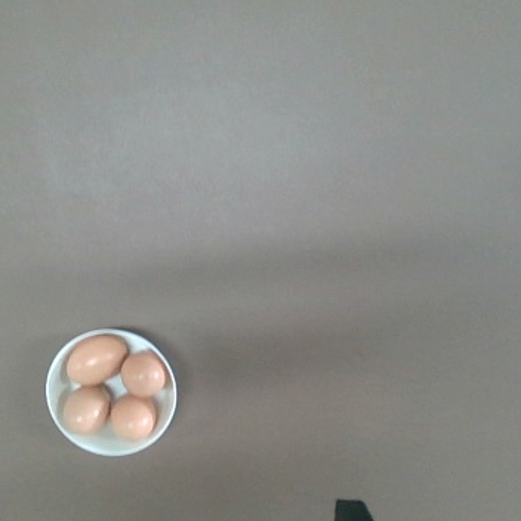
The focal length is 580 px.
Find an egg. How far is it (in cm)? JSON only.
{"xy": [98, 355], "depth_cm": 52.1}
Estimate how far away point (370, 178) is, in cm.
52.1
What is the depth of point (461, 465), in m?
0.57
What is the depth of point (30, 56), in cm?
50.8
